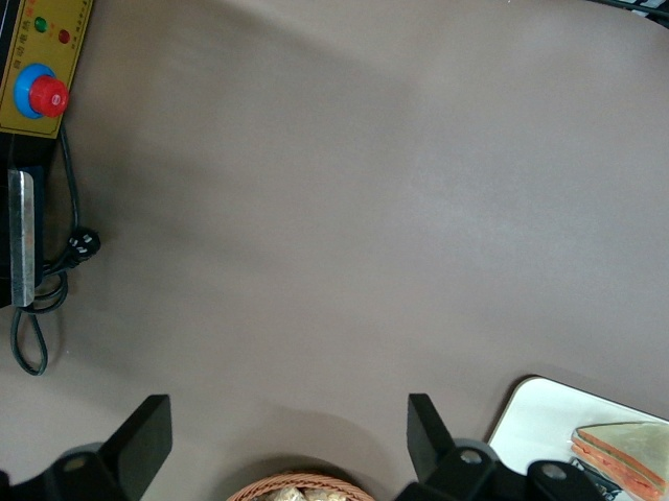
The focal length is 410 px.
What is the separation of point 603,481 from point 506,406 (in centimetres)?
16.3

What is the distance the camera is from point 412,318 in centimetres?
52.0

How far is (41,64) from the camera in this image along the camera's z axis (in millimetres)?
420

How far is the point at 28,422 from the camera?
57.1 centimetres

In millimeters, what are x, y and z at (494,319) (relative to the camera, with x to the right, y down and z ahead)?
(201, 82, 517)

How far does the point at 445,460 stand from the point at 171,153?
488 millimetres

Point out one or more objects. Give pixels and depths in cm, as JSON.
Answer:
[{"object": "sandwich", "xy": [627, 454], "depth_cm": 48.6}]

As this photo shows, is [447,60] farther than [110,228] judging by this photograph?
No

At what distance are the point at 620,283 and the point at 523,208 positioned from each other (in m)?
0.16

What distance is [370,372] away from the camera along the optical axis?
1.756 feet

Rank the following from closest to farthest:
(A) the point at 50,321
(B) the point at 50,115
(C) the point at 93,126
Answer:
(B) the point at 50,115 < (C) the point at 93,126 < (A) the point at 50,321

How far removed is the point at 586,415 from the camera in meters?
0.53

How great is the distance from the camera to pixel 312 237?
506 mm

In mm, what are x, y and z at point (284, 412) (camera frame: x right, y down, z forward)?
(-71, 214, 550)

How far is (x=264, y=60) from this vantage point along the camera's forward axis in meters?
0.47

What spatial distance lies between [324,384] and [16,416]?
44.2 centimetres

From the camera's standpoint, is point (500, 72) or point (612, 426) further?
point (612, 426)

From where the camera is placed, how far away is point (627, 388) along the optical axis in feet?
1.73
